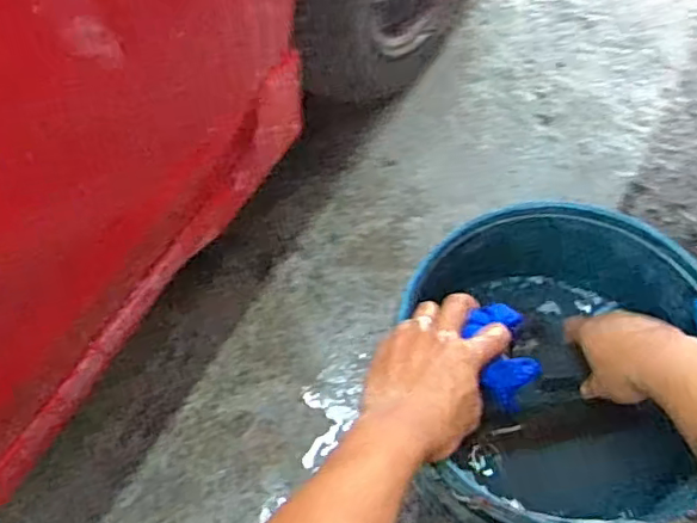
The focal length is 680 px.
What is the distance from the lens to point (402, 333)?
1.861 feet

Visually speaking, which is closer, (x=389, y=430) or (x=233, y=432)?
(x=389, y=430)

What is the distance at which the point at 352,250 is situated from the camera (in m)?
1.000

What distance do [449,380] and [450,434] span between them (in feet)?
0.138

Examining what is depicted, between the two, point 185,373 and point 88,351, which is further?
point 185,373

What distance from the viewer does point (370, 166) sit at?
1.076 m

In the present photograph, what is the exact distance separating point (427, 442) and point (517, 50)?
2.904 ft

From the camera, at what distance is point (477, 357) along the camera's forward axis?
541 millimetres

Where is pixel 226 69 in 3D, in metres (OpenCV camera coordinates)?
(-0.113, -0.175, 0.654)

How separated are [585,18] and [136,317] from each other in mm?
958

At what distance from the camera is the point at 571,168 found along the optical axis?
1.073 meters

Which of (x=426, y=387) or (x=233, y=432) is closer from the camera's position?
(x=426, y=387)

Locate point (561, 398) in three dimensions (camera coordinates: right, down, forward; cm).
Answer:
(22.1, 14.3, 69.2)

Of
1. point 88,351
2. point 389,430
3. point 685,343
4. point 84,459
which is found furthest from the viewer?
point 84,459

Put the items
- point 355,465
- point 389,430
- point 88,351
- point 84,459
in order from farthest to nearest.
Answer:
1. point 84,459
2. point 88,351
3. point 389,430
4. point 355,465

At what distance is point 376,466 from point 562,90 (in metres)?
0.891

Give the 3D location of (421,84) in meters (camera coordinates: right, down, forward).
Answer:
(0.124, -0.289, 1.158)

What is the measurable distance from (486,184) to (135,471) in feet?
2.136

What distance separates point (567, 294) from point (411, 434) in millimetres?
330

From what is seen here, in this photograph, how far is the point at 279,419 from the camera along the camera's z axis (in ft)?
2.941

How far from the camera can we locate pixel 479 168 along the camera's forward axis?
1.071 meters

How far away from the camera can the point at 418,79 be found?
1.156m

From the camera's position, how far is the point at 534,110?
1129 millimetres
